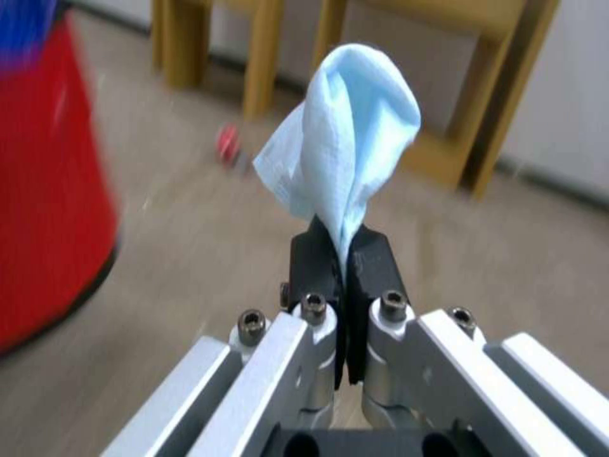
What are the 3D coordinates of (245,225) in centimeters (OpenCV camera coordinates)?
(-13.3, -0.4, 68.2)

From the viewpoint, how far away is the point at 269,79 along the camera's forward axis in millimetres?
1287

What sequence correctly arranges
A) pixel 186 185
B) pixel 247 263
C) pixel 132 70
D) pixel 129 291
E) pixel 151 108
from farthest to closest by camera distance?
pixel 132 70 → pixel 151 108 → pixel 186 185 → pixel 247 263 → pixel 129 291

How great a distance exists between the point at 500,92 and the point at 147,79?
4.478 ft

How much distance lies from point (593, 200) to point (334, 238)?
5.771 ft

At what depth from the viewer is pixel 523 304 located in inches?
28.33

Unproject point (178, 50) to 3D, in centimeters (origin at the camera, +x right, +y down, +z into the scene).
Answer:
(-50.6, -52.4, 122.0)

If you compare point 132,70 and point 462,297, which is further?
point 132,70

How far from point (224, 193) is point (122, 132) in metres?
0.379

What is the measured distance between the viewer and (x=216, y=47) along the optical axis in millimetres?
1655

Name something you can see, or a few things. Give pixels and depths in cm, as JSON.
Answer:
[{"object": "mask", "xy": [346, 146], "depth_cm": 10.3}]

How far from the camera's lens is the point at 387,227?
85.0 cm

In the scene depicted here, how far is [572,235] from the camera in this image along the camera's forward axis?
112.5cm

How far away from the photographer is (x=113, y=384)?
0.368 metres

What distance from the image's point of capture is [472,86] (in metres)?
1.049

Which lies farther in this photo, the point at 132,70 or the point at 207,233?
the point at 132,70

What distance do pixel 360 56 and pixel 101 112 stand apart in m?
1.103

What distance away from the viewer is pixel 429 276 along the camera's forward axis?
0.715m
